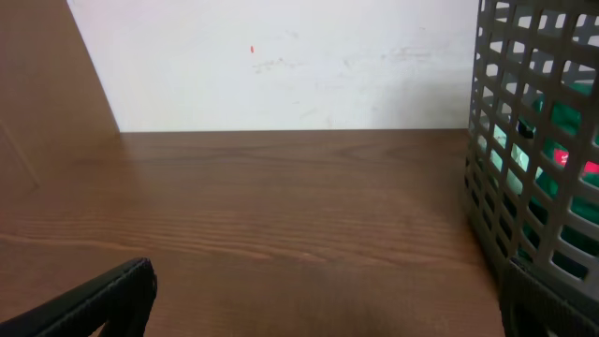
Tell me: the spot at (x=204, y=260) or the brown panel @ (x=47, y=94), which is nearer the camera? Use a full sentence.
Of the spot at (x=204, y=260) and the brown panel @ (x=47, y=94), nearest the camera position is the spot at (x=204, y=260).

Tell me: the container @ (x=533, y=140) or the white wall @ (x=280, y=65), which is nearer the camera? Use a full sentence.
Of the container @ (x=533, y=140) and the white wall @ (x=280, y=65), nearest the camera position is the container.

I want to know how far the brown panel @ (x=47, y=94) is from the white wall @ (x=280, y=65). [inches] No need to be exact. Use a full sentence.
From the brown panel @ (x=47, y=94) to the white wall @ (x=280, y=65) it is 17 inches.

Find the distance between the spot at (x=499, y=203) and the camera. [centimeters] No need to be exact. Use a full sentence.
The distance between the lens and the spot at (x=499, y=203) is 27 centimeters.

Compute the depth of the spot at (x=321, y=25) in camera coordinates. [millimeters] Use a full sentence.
In camera coordinates, the spot at (x=321, y=25) has a depth of 545 millimeters.

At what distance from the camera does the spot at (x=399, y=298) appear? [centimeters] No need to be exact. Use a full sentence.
The depth of the spot at (x=399, y=298) is 29 centimeters.

